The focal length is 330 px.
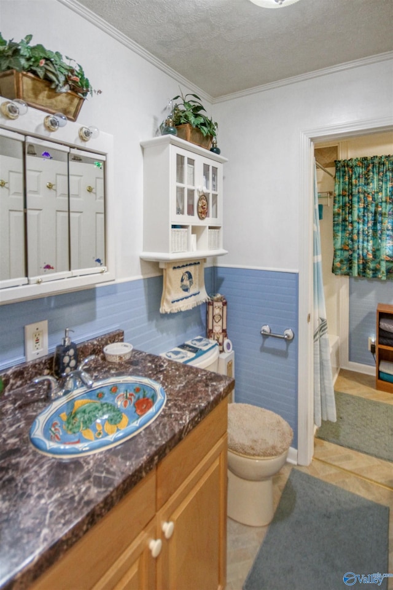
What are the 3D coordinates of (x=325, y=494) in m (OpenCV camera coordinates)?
(0.72, 1.11, 1.83)

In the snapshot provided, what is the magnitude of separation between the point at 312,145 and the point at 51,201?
1532 millimetres

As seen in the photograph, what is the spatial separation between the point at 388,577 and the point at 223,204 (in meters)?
2.09

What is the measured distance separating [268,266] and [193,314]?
1.87ft

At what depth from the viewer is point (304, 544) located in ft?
5.03

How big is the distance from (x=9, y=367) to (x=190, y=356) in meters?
0.93

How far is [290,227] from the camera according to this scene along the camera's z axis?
77.9 inches

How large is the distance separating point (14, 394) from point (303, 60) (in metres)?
2.01

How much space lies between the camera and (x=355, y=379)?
321 cm

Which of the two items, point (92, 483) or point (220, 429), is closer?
point (92, 483)

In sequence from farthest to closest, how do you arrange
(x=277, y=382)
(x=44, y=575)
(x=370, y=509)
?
(x=277, y=382), (x=370, y=509), (x=44, y=575)

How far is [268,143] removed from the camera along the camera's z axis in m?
2.01

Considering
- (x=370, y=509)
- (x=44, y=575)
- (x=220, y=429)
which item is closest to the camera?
(x=44, y=575)

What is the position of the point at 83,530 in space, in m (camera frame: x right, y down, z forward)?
(-0.21, 0.44, 0.62)

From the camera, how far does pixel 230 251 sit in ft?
7.32

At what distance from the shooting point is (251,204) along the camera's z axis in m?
2.11

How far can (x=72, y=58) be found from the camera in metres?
1.28

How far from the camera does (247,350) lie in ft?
7.31

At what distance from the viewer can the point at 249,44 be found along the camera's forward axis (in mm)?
1538

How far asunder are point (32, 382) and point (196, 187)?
3.86 ft

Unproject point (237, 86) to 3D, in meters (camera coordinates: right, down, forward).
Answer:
(0.25, -1.26, 1.98)

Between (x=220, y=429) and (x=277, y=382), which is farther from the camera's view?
(x=277, y=382)

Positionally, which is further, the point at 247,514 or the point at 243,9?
the point at 247,514
